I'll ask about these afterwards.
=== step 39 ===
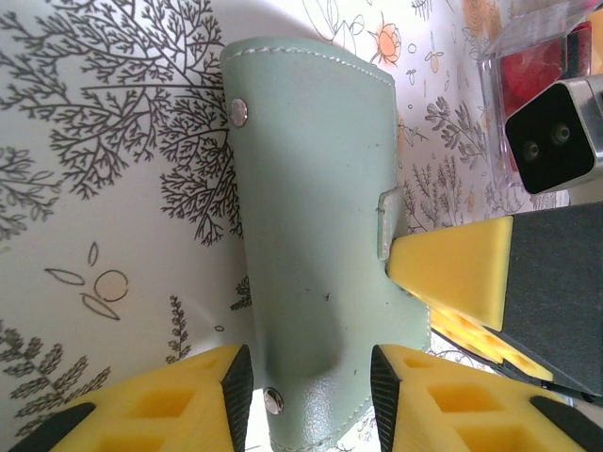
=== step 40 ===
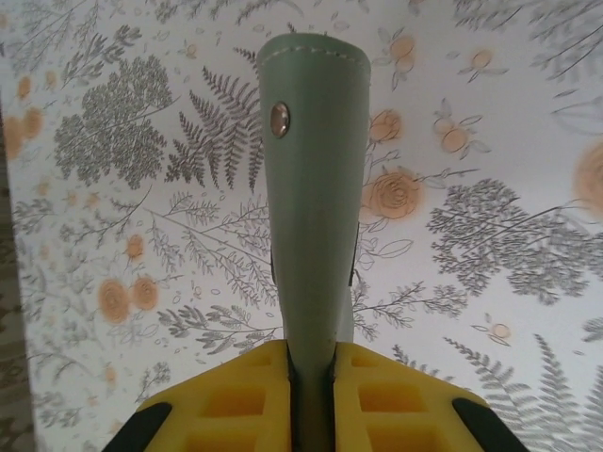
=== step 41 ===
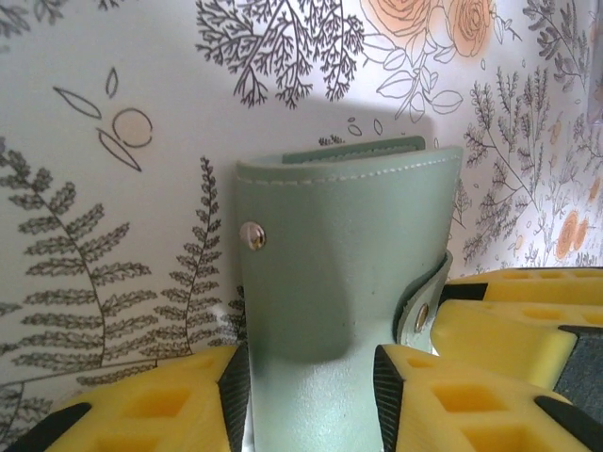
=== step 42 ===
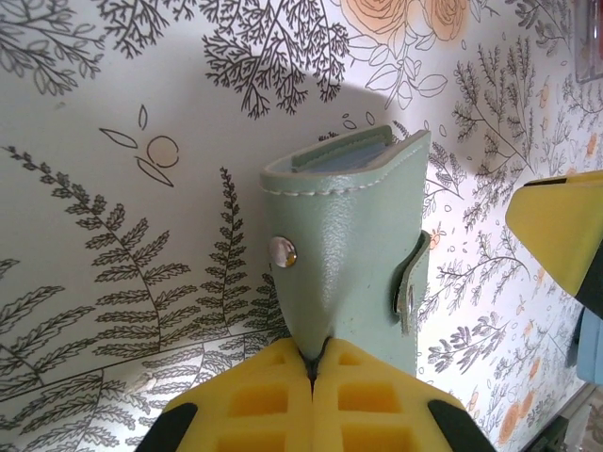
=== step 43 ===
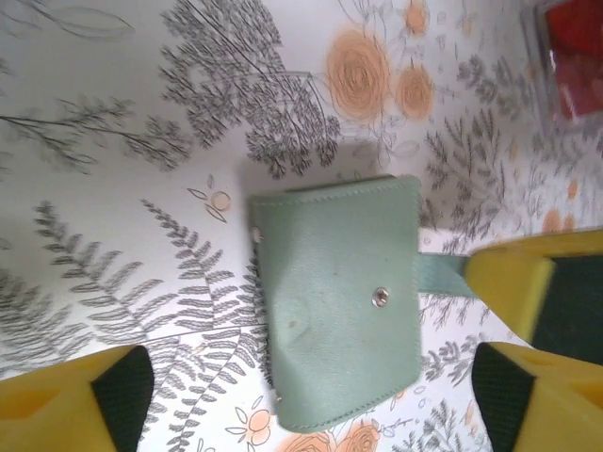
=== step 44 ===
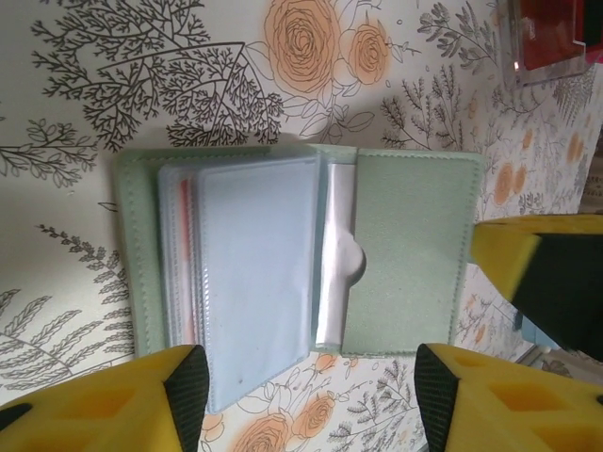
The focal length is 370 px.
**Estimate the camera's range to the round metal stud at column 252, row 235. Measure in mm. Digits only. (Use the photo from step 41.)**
82

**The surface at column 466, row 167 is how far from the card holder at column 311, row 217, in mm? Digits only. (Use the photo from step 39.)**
185

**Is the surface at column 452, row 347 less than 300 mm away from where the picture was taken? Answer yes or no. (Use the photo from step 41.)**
Yes.

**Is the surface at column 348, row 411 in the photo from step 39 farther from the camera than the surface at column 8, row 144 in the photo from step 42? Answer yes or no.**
Yes.

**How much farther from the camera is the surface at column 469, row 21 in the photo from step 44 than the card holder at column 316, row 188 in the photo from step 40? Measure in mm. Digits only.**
152

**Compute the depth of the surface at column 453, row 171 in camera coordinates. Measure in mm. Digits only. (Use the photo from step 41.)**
111

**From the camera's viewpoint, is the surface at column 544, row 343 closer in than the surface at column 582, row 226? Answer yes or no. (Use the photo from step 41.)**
Yes.

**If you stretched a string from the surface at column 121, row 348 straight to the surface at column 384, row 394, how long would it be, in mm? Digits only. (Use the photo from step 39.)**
61

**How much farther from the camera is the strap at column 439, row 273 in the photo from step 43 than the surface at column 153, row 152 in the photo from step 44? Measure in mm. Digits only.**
65

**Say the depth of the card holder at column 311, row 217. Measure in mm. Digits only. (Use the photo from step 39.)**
92

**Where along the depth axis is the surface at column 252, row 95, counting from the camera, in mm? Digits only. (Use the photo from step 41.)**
85

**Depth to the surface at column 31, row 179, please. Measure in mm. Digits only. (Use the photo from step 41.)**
62

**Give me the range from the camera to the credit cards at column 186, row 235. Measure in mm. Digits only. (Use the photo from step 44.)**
119

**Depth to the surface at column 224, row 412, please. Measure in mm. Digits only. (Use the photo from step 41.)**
71

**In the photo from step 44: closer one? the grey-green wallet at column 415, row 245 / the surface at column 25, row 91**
surface at column 25, row 91

